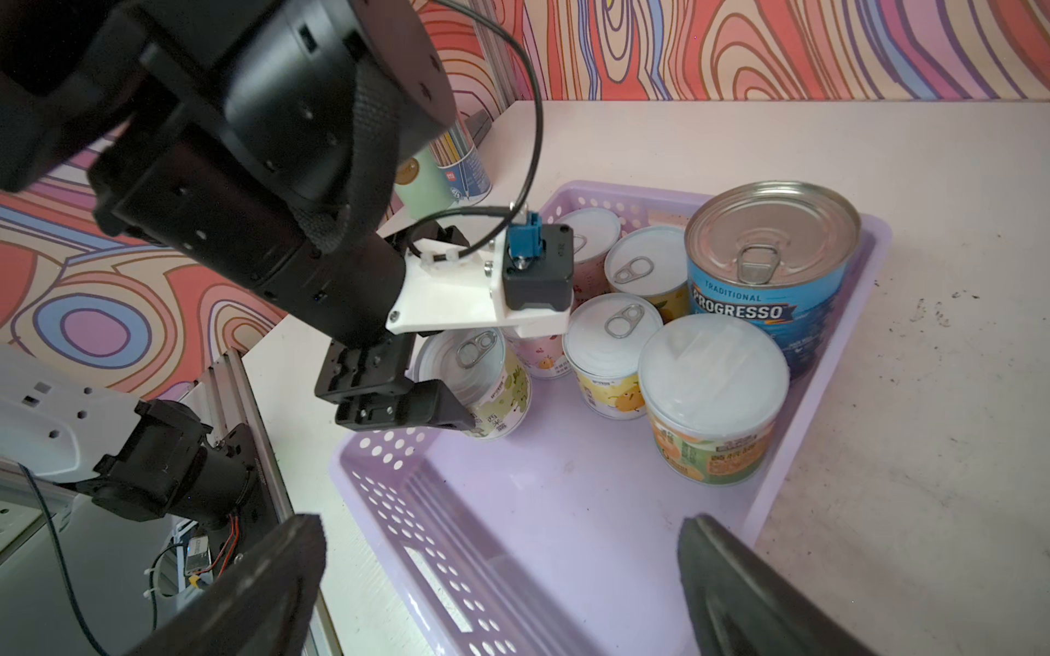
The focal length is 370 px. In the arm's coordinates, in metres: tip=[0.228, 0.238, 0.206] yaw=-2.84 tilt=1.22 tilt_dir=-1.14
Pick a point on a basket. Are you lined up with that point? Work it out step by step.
Basket: at (567, 499)
Spot straight below the gripper: (616, 623)
Error right in the image ≈ -0.023 m
Error up in the image ≈ 0.073 m
Image right, in the arm's axes = (cos(yaw), sin(yaw)) = (cos(-2.84), sin(-2.84)) = (-0.955, -0.297)
Image up, in the arm's axes = (-sin(yaw), cos(yaw)) = (0.297, -0.955)
Move = error right * image right + error up * image up = -0.023 * (-0.955, -0.297) + 0.073 * (0.297, -0.955) = (0.044, -0.063) m
Goal = tip + move = (0.228, 0.238) + (0.044, -0.063) = (0.272, 0.175) m
Length of the move = sqrt(0.044^2 + (-0.063)^2) = 0.077 m
Lined up (within 0.02 m)? 0.077 >= 0.02, so no
